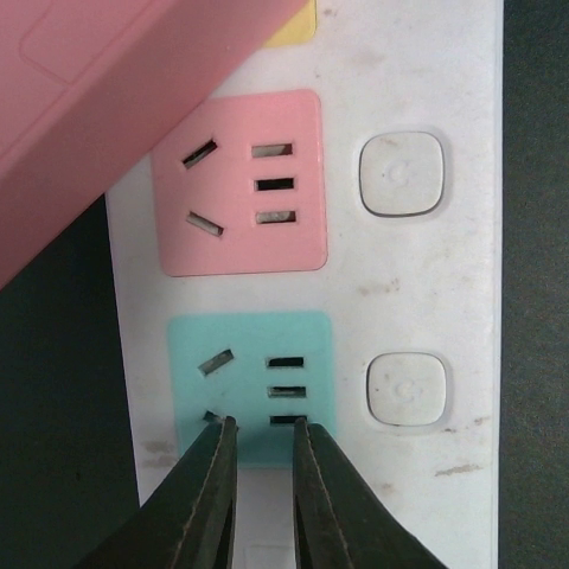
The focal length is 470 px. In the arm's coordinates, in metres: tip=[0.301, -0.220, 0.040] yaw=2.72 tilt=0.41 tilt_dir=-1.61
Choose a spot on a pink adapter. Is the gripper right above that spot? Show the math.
Pink adapter: at (21, 106)
Spot straight below the gripper: (264, 448)
Offset right in the picture ~ -0.027 m
Offset up in the picture ~ 0.060 m
Picture right, in the arm's axes = (cos(yaw), sin(yaw)) = (cos(2.72), sin(2.72)) = (-0.912, 0.409)
Picture up, in the arm's axes = (-sin(yaw), cos(yaw)) = (-0.409, -0.912)
Move = offset right * picture right + offset up * picture up = -0.027 * (-0.912, 0.409) + 0.060 * (-0.409, -0.912) = (0.000, -0.066) m
New position = tip + move = (0.301, -0.220) + (0.000, -0.066) = (0.301, -0.286) m
Distance to move = sqrt(0.000**2 + (-0.066)**2) = 0.066 m
Lined up (within 0.02 m)? 0.066 >= 0.02, so no
